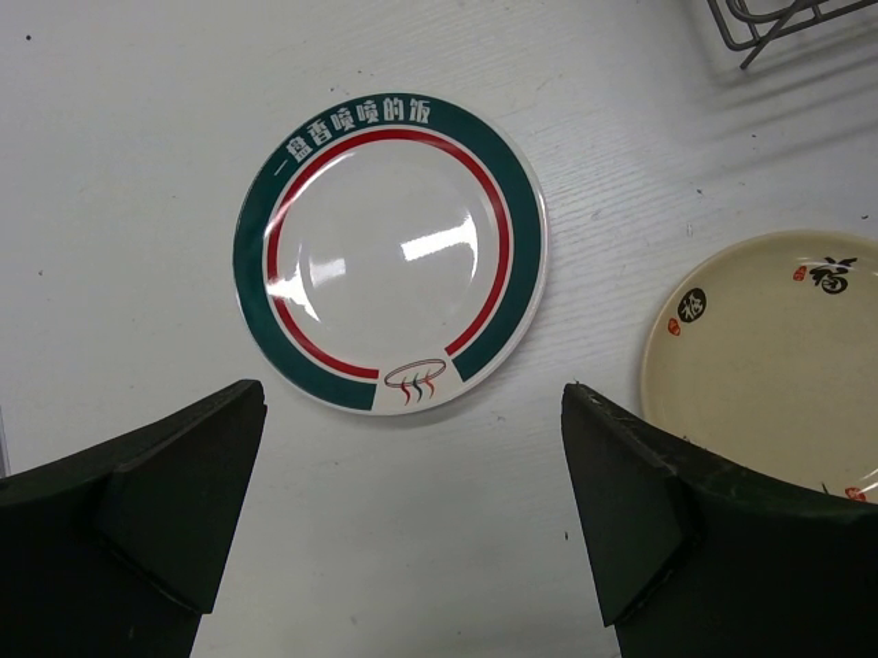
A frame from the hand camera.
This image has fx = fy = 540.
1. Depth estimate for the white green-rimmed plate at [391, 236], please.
30.9 cm
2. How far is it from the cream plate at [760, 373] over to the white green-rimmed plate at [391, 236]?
20.8 cm
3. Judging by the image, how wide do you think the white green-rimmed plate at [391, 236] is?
17.7 cm
